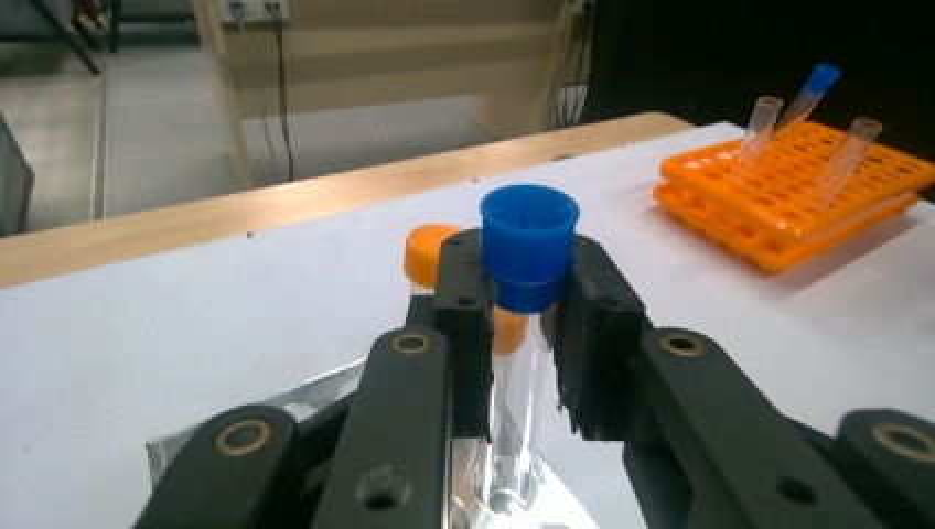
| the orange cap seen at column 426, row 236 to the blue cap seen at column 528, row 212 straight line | 4.6 cm |
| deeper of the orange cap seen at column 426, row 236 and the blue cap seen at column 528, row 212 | the orange cap |
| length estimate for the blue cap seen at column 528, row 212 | 2.6 cm |
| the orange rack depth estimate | 34.2 cm |
